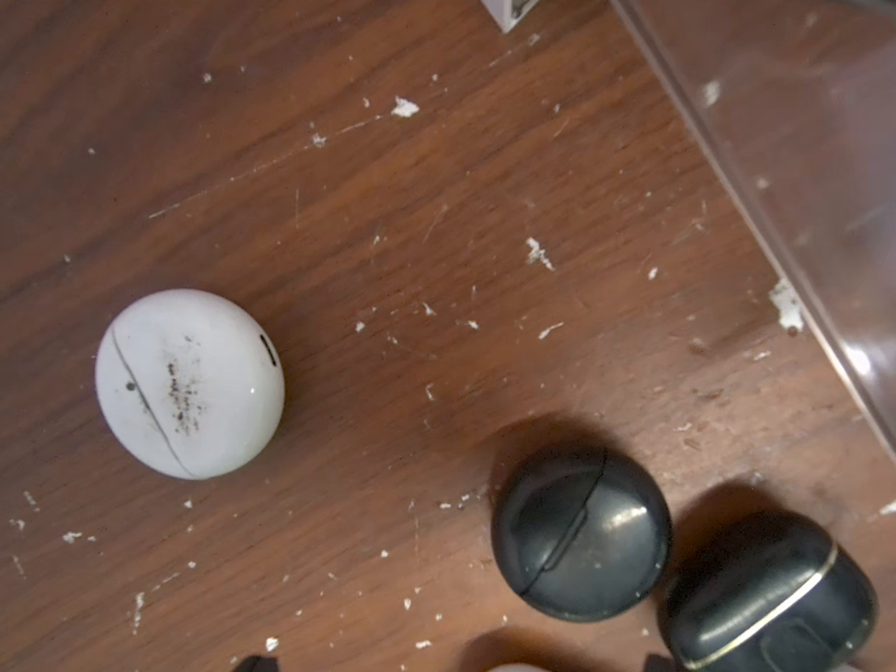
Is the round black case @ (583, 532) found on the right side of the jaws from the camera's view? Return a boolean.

true

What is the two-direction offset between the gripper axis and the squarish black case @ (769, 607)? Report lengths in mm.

It's 85 mm to the right and 20 mm down.

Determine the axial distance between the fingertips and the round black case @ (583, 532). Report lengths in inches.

Estimated 1.4 in.

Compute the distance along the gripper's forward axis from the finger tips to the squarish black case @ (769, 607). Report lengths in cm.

About 2.8 cm along the axis.

